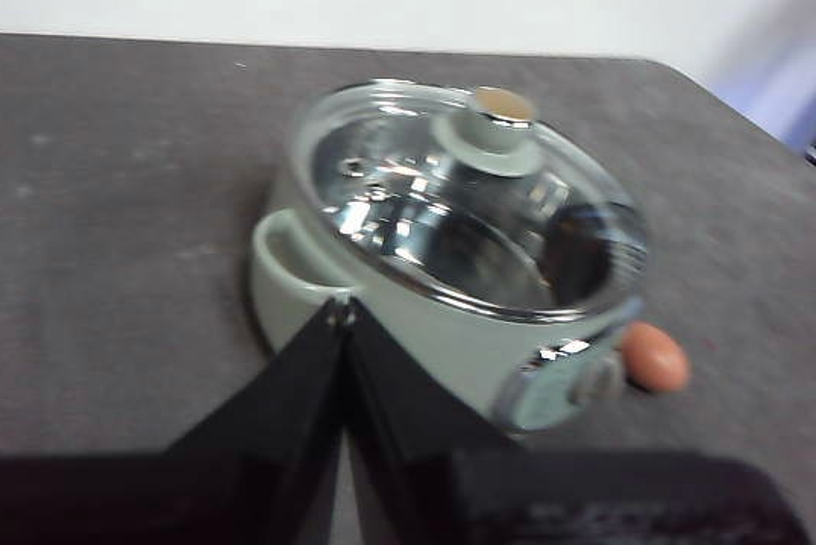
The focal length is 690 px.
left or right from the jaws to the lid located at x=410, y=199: right
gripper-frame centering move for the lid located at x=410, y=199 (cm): right 5.3, down 13.0
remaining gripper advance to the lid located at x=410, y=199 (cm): 38.4
